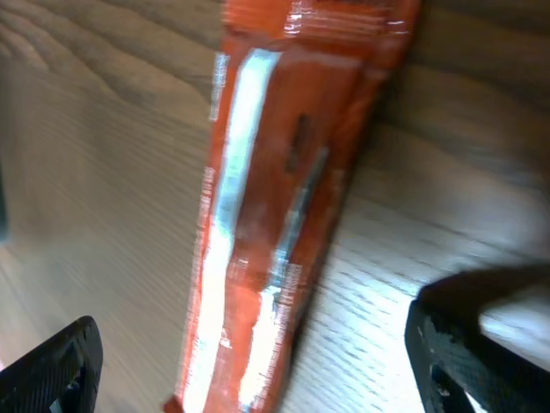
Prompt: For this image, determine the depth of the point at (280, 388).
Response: Depth: 135 millimetres.

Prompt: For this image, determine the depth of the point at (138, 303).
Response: Depth: 195 millimetres.

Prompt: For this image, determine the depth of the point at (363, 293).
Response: Depth: 108 millimetres.

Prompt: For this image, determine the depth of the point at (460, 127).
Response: Depth: 83 millimetres.

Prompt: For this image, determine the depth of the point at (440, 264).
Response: Depth: 93 millimetres.

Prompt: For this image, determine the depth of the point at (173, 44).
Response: Depth: 133 millimetres.

